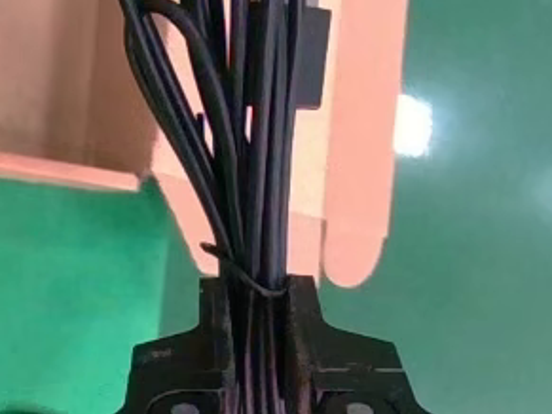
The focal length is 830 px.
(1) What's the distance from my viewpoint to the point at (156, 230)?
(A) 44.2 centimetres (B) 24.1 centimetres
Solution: (A) 44.2 centimetres
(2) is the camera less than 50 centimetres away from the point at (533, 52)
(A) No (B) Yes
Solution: (A) No
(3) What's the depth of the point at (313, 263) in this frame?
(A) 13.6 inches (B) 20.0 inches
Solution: (B) 20.0 inches
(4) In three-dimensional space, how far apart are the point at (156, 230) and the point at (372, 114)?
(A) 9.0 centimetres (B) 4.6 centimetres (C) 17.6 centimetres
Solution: (C) 17.6 centimetres
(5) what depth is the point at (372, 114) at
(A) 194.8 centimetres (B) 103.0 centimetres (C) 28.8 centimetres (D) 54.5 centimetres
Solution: (D) 54.5 centimetres
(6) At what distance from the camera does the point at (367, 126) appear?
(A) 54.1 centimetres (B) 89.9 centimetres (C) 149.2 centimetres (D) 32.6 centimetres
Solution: (A) 54.1 centimetres
